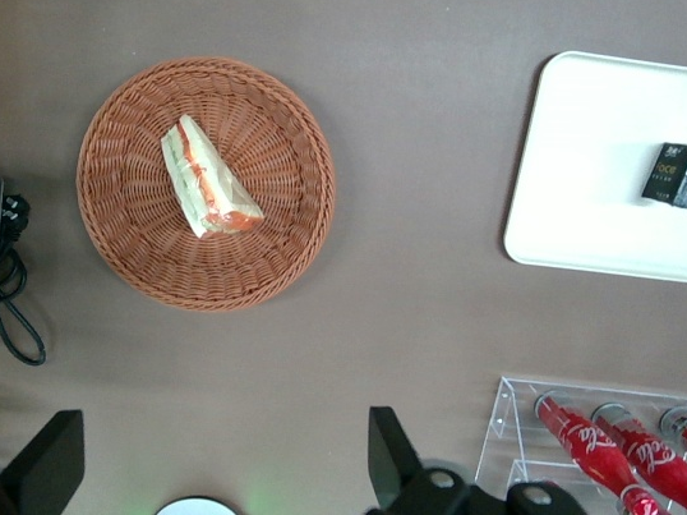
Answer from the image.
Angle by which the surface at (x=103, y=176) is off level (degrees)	55°
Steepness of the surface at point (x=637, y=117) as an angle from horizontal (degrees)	0°
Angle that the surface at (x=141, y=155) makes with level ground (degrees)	4°
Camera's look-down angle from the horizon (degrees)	71°
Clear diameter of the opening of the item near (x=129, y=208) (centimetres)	27.5cm
